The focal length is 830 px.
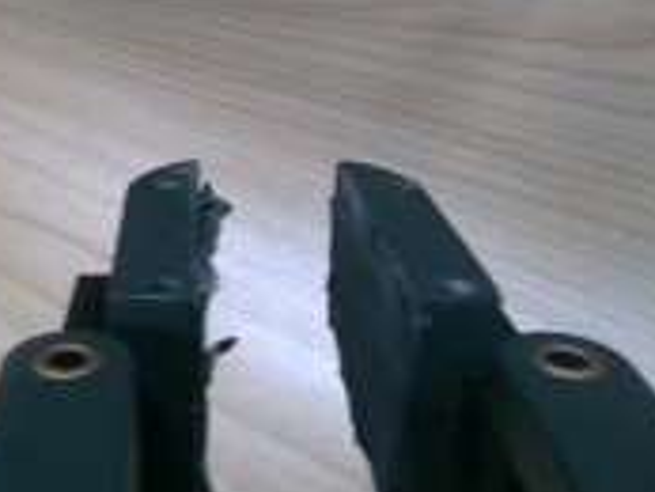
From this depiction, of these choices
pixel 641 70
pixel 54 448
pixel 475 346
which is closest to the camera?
pixel 54 448

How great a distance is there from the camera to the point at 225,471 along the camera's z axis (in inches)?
6.50

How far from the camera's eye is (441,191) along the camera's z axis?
7.11 inches

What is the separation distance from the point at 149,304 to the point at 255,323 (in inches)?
4.03

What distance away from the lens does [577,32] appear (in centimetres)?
18.9

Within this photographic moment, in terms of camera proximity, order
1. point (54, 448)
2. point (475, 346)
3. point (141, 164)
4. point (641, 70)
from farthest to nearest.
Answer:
point (141, 164) > point (641, 70) > point (475, 346) > point (54, 448)

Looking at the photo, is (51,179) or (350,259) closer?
(350,259)

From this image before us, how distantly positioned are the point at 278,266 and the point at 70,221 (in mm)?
58

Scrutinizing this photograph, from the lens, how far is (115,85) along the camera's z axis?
217 mm

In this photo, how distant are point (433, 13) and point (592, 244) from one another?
6.9 cm

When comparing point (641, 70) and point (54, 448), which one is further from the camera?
point (641, 70)

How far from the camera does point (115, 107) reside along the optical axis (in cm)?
21.4

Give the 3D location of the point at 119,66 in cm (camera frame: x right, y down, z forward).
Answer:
(-5.8, -5.0, 22.0)

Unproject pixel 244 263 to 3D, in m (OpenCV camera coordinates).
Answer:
(-0.019, 0.004, 0.184)

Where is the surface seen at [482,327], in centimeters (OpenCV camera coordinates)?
(1.4, 0.7, 8.0)

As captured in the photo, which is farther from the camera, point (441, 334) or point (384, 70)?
point (384, 70)

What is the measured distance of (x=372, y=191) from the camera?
10.0 centimetres

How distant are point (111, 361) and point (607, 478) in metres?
0.039

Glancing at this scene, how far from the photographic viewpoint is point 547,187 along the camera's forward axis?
0.575 feet

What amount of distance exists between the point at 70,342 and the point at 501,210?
0.120 m

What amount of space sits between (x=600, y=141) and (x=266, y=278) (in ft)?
0.243

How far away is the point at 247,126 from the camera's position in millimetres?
200

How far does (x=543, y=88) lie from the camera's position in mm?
185
